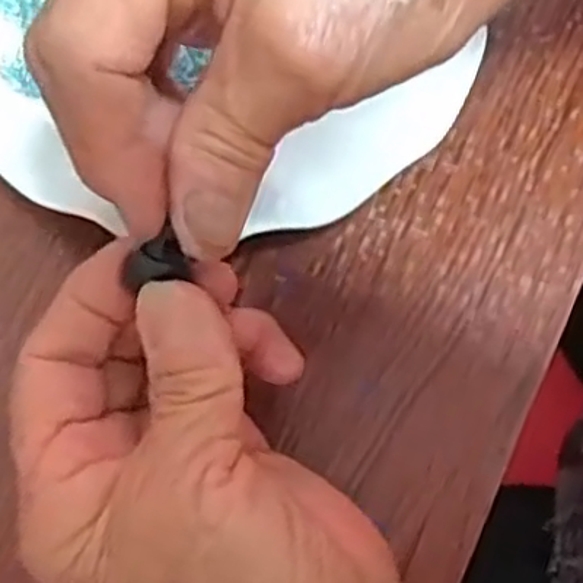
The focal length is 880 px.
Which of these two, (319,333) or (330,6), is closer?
(330,6)

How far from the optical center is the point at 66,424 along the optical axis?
0.209 meters

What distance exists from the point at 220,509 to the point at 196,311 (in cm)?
4.8

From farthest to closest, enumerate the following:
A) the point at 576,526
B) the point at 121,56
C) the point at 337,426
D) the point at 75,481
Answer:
the point at 576,526 > the point at 337,426 > the point at 75,481 > the point at 121,56

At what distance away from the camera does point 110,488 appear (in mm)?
202

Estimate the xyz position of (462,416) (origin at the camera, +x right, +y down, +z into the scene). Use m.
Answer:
(0.054, 0.039, 0.272)

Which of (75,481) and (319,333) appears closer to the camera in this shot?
(75,481)

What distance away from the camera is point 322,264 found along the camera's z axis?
292 mm

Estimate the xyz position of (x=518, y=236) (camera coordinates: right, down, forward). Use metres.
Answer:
(0.076, -0.018, 0.296)

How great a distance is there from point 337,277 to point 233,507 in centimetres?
11.6

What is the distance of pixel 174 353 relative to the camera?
0.688ft

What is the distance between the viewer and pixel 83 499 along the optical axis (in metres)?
0.198

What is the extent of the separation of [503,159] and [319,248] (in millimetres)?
73

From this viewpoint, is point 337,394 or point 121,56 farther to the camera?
point 337,394

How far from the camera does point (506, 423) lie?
0.892 ft

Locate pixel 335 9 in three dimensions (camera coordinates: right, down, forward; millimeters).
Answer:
(9, -56, 178)

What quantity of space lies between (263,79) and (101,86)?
3.3cm

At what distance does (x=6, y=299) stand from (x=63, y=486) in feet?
0.348

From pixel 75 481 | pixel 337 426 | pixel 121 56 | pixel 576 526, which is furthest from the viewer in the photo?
pixel 576 526

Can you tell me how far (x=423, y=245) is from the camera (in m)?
0.296

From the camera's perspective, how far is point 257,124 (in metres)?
0.195

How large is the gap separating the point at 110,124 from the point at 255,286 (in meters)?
0.112

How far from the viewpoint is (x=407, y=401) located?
275 millimetres
